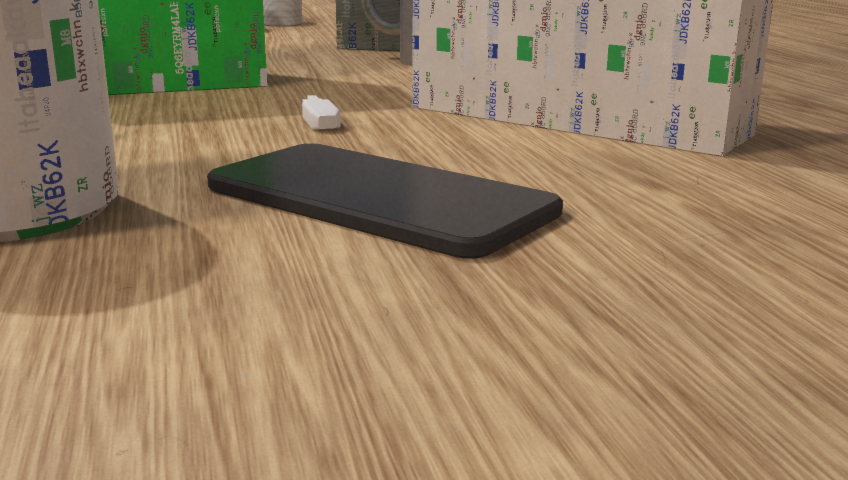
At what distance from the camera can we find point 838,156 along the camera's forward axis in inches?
18.98

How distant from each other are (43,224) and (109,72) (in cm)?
28.3

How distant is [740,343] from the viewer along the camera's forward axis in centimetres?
27.9

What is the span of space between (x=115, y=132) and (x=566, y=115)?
0.832 ft

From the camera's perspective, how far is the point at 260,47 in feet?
2.085

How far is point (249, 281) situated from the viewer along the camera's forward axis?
321 millimetres

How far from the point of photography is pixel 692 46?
0.472m

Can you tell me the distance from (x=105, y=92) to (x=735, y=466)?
0.281 meters

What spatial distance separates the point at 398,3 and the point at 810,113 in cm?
35.5

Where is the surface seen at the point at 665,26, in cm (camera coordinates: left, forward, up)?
(-12.4, 47.7, 11.0)

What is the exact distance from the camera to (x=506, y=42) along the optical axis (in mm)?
533

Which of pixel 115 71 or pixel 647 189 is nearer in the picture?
pixel 647 189

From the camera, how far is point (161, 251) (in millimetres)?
347

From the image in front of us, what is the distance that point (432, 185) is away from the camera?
400mm

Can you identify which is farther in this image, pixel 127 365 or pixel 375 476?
pixel 127 365

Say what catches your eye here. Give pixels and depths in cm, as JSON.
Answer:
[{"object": "plug", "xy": [321, 114], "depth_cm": 52.0}]

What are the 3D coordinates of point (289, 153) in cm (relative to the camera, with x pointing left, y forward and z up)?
(6.5, 44.8, 4.2)

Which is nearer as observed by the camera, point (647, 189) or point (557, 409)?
point (557, 409)
